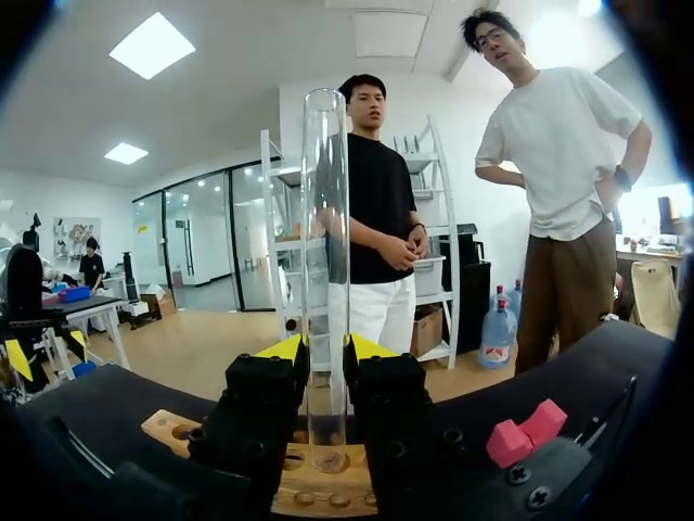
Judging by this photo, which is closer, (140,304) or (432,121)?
(432,121)

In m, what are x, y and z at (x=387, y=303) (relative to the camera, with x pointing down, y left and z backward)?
(0.191, -0.206, -0.837)

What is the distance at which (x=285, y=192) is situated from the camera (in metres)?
1.807

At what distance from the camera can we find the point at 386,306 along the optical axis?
2.760ft

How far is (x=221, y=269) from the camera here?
3550 mm

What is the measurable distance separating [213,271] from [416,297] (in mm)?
3446

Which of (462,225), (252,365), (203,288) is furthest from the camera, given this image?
(203,288)

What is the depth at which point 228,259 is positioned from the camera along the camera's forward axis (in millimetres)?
3305

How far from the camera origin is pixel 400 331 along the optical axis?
2.962 feet

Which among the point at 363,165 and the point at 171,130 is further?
the point at 171,130

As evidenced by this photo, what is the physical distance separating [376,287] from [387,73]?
81.98 inches

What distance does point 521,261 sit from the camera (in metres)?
1.654

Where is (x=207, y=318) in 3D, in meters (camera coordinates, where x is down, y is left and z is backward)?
(0.972, 1.852, -2.932)

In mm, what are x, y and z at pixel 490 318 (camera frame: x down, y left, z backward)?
(447, -1070, -1245)

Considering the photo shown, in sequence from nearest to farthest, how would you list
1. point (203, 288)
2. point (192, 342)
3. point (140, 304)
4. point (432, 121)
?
point (432, 121) < point (192, 342) < point (140, 304) < point (203, 288)

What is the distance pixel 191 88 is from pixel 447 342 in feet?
10.764

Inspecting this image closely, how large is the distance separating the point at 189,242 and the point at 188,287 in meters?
0.855

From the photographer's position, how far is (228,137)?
2741 mm

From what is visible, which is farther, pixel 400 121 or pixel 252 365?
pixel 400 121

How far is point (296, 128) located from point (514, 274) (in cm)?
246.0

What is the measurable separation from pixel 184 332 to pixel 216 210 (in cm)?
203.3

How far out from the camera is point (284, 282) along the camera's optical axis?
4.741 feet

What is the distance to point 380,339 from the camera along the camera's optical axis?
2.977ft
